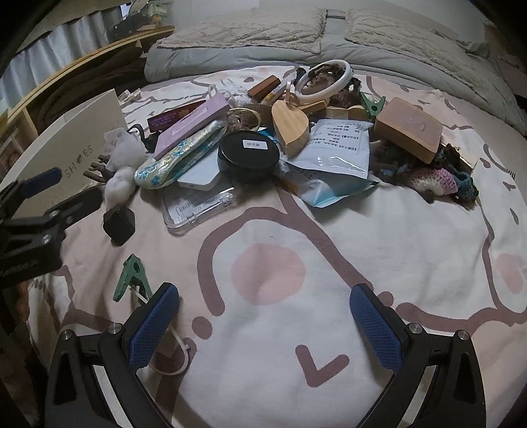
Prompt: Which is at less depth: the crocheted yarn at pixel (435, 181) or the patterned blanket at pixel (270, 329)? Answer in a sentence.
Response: That's the patterned blanket.

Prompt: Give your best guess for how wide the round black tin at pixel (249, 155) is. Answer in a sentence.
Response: My estimate is 4.6 centimeters.

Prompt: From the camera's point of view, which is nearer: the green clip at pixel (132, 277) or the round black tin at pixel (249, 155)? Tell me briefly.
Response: the green clip

